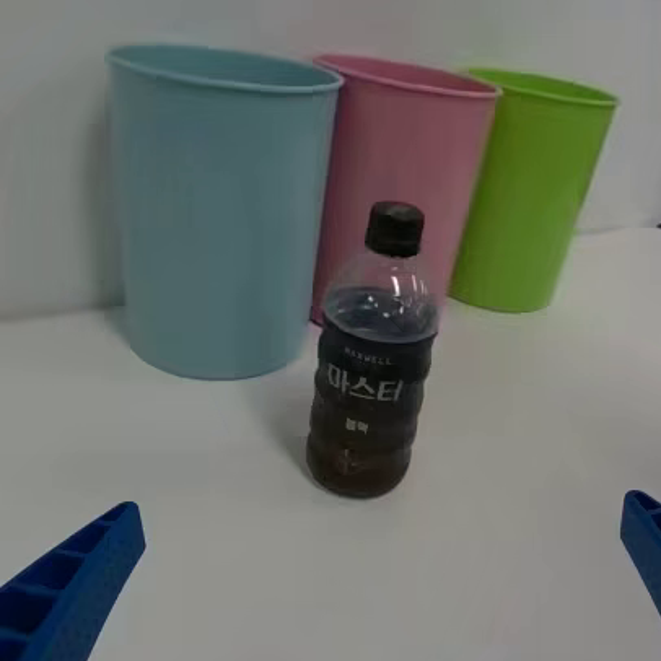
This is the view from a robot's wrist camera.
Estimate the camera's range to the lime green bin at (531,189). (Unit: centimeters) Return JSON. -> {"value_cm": 62.0}
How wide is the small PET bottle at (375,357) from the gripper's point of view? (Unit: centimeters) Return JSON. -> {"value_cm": 6.6}
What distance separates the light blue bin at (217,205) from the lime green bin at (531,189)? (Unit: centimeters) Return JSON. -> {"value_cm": 32.1}
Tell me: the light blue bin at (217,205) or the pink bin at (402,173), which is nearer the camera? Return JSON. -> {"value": "light blue bin"}
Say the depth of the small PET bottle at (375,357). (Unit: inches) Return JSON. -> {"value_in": 13.9}
